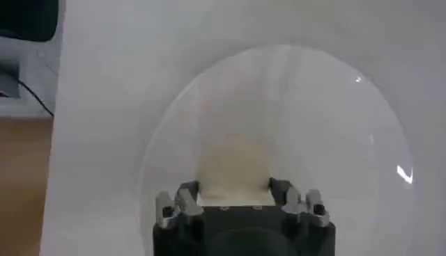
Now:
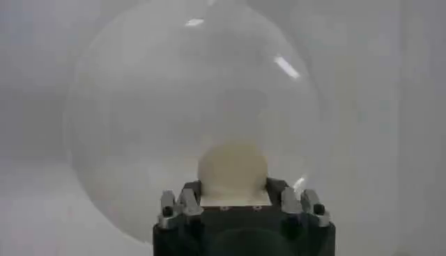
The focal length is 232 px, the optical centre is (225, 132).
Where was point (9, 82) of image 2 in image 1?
[90, 125]
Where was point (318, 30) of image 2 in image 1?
[423, 70]
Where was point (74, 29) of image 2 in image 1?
[161, 65]
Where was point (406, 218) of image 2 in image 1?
out of view
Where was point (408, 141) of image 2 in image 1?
out of view
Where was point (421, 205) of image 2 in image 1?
out of view
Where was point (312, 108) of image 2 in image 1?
[415, 161]
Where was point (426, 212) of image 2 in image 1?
out of view
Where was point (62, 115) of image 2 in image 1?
[141, 164]
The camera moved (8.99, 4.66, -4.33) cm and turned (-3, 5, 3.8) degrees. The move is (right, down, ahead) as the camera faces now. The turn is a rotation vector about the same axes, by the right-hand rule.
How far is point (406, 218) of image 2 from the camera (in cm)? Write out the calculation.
In image 1: out of view, so can't triangulate
Estimated depth ≈ 37.8 cm
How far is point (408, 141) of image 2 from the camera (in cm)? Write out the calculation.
In image 1: out of view, so can't triangulate
Estimated depth ≈ 37.9 cm
